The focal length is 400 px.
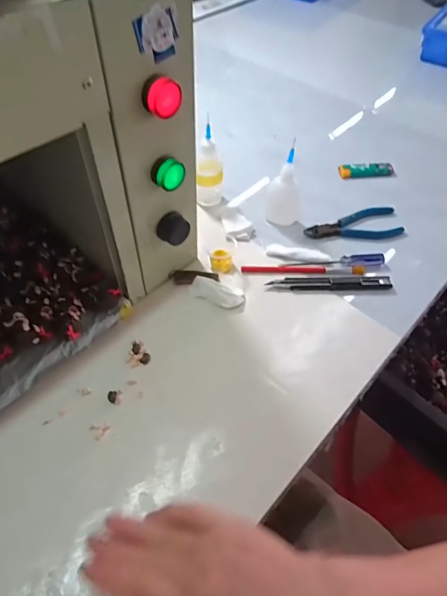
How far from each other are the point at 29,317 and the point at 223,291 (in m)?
0.20

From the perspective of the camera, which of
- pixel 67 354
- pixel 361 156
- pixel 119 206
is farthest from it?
pixel 361 156

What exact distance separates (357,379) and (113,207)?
0.29 m

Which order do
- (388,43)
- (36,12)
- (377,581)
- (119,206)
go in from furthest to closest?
(388,43) > (119,206) > (377,581) > (36,12)

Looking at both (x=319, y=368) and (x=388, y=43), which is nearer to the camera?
(x=319, y=368)

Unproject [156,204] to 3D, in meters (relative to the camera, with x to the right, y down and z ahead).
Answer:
(-0.064, -0.089, 0.374)

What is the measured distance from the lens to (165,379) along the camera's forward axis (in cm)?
38.9

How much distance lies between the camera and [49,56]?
0.23m

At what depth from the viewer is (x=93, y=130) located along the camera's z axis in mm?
279

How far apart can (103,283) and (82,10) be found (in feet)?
0.81

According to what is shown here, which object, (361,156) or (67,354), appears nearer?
(67,354)

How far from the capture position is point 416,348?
71.6 cm

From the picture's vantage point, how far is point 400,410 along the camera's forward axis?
1.933ft

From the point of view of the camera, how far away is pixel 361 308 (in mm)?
442

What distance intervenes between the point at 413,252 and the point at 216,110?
0.43m

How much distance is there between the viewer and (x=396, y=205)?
546 mm

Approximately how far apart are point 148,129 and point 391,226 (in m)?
0.35

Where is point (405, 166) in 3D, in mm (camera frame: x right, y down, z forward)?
(272, -197, 595)

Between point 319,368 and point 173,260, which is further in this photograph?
point 173,260

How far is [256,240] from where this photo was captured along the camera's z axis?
1.666ft

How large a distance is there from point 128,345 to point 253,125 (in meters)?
0.47

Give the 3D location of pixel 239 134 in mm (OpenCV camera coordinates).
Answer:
(28, -281, 678)

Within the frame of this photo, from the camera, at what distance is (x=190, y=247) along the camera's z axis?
1.513 feet
